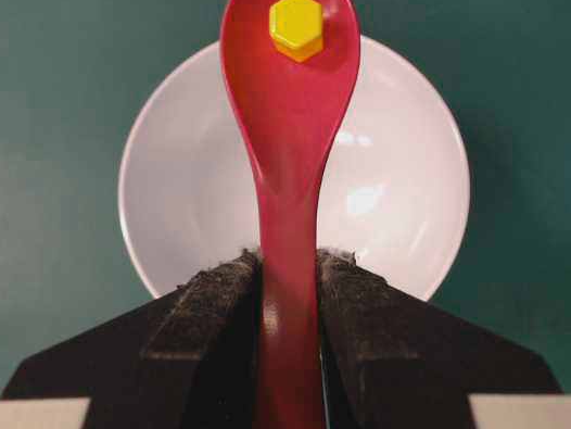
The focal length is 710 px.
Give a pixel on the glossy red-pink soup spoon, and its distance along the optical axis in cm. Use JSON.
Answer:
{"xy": [289, 165], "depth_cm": 16.3}

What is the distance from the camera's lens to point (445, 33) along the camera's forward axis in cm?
39.5

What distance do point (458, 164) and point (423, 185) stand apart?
0.028 metres

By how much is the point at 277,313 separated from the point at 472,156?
0.822 feet

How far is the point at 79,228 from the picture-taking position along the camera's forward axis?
1.243ft

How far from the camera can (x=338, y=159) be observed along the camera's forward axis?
36.9 centimetres

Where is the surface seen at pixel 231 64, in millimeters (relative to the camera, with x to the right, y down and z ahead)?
(-13, -35, 169)

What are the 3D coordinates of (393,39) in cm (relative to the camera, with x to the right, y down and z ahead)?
(6.0, -9.7, 39.5)

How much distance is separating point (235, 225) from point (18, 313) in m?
0.123

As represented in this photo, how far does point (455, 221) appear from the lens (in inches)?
12.05

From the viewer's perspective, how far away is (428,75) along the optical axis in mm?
389

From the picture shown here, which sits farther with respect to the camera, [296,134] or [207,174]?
[207,174]

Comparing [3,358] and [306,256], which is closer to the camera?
[306,256]

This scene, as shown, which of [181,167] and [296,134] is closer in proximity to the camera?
[296,134]

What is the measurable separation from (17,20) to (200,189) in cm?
15.9

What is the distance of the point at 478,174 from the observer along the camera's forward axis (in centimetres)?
37.5

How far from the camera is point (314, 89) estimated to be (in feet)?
0.550

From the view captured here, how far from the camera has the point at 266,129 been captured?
165 mm
